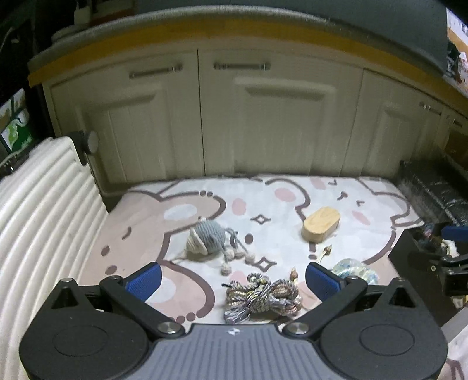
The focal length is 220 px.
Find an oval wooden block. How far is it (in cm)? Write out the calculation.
Pixel: (321, 223)
Edges: (310, 214), (330, 234)
Span in the image = sqrt((330 - 310)^2 + (234 - 214)^2) = 28 px
True span ≈ 4.9 cm
Depth = focal length * true span / span in the image = 220 * 4.9 / 28 = 38.5 cm
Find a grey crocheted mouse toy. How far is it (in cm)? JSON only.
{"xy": [208, 238], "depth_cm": 30.6}
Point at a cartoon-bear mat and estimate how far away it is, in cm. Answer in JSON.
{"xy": [187, 206], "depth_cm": 42.1}
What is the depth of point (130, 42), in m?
0.261
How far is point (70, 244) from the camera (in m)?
0.286
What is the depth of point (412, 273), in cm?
25.0
